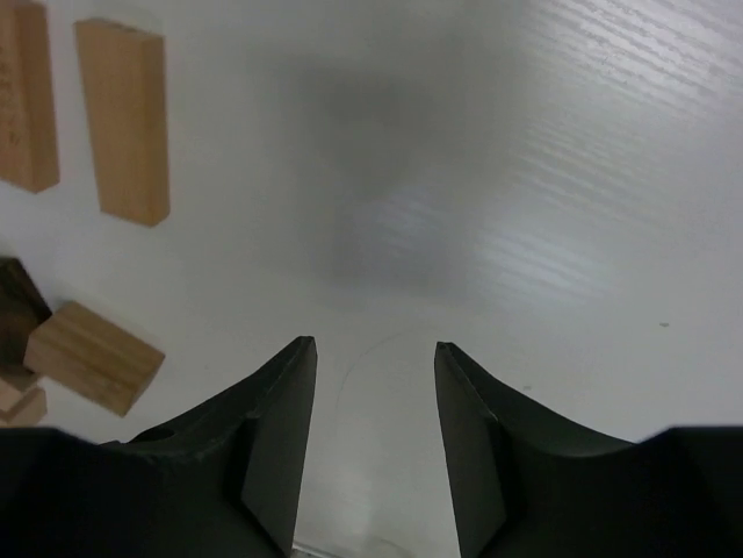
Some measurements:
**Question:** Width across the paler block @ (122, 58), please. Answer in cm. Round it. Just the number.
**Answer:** 3

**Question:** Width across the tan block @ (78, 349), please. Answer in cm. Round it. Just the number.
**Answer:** 4

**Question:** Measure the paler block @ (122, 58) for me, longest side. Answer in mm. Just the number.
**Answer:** 75

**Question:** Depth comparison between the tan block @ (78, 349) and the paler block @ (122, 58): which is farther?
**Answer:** tan block

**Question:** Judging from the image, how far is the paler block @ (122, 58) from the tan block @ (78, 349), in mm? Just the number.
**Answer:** 151

